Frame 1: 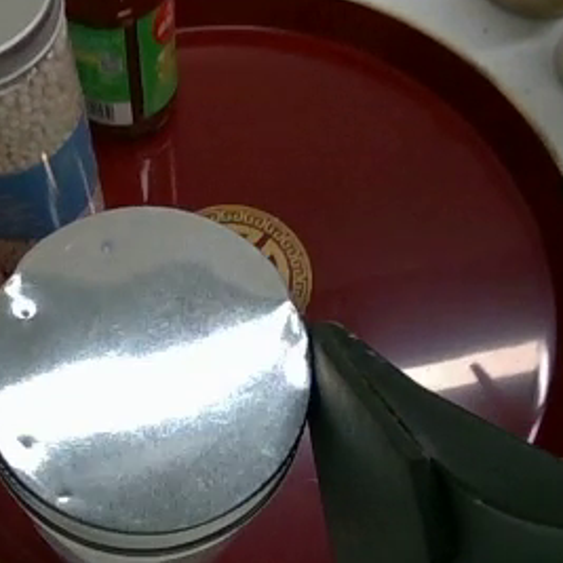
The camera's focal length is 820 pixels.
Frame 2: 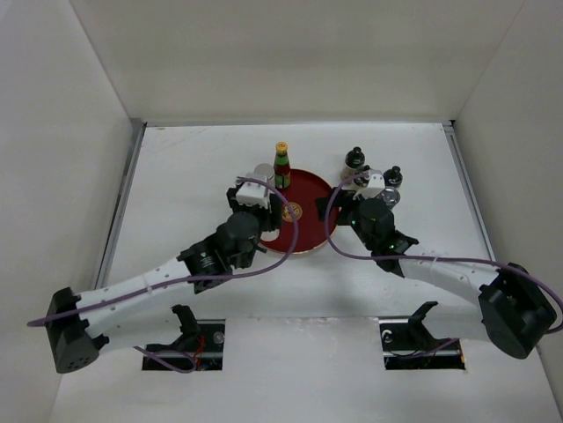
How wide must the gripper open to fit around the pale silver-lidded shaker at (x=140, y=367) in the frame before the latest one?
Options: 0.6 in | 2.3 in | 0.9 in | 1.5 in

2.3 in

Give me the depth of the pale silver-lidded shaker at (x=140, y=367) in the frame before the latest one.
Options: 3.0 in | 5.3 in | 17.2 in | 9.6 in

5.3 in

